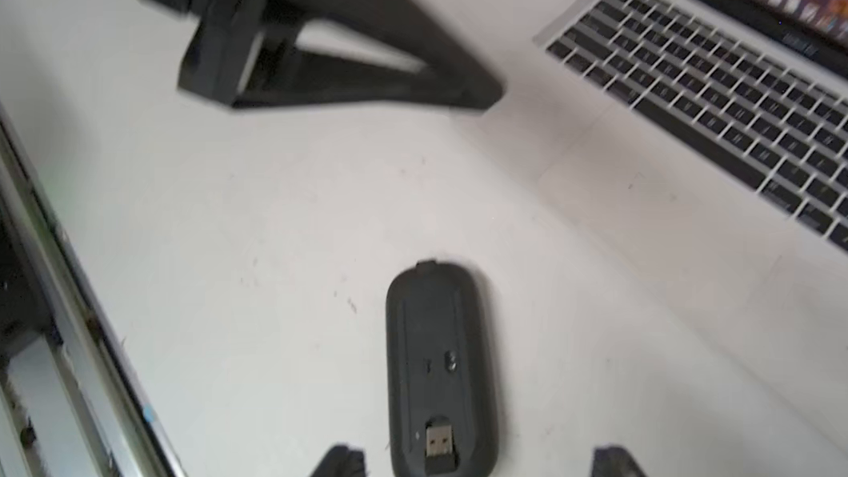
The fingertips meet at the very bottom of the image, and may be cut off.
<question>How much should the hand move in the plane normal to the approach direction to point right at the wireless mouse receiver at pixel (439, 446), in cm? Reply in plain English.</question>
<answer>It's 1.4 cm left and 13.9 cm down.</answer>
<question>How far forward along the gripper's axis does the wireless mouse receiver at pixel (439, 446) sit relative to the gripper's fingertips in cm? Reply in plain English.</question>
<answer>Roughly 11.4 cm ahead of the tips.</answer>
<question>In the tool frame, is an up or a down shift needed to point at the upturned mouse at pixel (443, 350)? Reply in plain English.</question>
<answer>Go down.</answer>
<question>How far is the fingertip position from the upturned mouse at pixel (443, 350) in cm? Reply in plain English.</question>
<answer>Distance is 19.3 cm.</answer>
